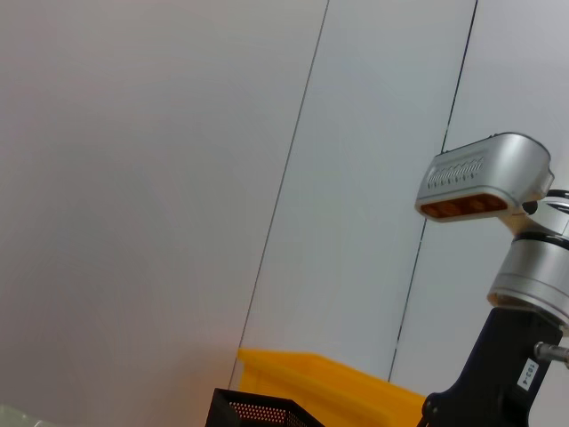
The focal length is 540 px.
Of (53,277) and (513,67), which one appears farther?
(513,67)

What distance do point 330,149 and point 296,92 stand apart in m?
0.104

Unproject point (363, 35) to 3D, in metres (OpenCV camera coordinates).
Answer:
(0.120, -0.256, 0.770)

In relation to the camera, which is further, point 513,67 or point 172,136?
point 513,67

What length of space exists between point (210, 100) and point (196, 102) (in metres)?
0.020

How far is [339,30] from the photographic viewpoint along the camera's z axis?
72.8 centimetres

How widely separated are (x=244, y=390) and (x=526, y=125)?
653 mm

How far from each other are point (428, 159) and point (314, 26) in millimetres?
379

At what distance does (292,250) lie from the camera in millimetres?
713

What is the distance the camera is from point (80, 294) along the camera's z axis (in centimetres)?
49.5

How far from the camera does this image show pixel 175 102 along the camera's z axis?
1.789 feet

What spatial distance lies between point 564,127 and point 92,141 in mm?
736

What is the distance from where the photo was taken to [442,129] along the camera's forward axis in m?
0.982

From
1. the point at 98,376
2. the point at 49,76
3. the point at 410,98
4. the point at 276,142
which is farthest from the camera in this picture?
the point at 410,98

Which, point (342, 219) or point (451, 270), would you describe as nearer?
point (342, 219)

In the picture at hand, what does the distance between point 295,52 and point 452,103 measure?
43.9 cm

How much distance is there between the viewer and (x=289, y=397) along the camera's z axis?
20.65 inches

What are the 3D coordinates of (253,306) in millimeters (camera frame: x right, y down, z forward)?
(-31, 112, 670)

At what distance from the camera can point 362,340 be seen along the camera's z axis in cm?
87.4

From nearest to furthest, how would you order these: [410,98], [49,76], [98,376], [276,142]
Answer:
1. [49,76]
2. [98,376]
3. [276,142]
4. [410,98]

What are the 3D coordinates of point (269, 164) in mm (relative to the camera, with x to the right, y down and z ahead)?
(-11, -64, 660)

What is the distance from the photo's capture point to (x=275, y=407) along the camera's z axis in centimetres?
45.7

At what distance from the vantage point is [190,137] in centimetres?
56.5
